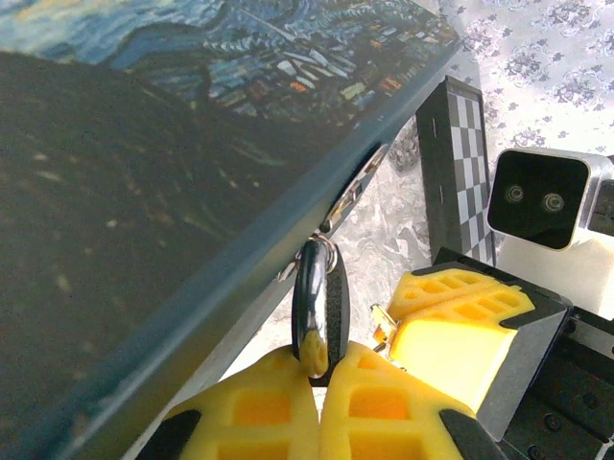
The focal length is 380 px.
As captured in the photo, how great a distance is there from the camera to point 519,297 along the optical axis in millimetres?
150

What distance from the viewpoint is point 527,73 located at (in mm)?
587

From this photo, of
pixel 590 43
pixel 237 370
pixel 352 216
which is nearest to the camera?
pixel 237 370

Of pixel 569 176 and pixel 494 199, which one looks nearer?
pixel 569 176

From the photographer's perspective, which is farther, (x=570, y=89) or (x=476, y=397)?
(x=570, y=89)

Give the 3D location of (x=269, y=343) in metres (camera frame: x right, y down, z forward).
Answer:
(-0.028, 0.073, 0.243)

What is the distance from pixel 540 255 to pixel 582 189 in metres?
0.039

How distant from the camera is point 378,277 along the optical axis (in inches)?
14.54

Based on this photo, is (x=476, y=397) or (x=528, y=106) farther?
(x=528, y=106)

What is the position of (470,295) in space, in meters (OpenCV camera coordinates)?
(0.062, 0.026, 0.147)

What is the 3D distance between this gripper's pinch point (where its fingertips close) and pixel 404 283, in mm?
72

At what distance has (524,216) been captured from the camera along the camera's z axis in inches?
6.93

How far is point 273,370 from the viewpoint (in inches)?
3.05

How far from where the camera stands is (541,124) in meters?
0.587

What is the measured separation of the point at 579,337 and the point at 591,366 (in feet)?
0.040

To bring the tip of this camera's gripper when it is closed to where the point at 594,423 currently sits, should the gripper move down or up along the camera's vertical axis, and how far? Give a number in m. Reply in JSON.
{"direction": "down", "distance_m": 0.040}

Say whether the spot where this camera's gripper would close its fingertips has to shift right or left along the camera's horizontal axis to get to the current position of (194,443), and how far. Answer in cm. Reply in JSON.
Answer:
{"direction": "left", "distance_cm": 1.8}

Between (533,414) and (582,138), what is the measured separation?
1.821 ft

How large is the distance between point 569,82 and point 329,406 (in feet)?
2.215

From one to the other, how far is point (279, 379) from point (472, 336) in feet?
0.263

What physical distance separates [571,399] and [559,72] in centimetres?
58.0

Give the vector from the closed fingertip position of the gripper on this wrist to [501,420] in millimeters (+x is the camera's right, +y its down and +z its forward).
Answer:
(71, 37, 49)

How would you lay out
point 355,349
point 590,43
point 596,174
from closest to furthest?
1. point 355,349
2. point 596,174
3. point 590,43

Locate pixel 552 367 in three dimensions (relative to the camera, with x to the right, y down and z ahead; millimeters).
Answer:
(103, 59, 160)

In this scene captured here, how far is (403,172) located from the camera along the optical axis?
0.428 m

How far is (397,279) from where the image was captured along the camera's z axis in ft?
1.327

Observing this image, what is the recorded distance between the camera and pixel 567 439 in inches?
5.84
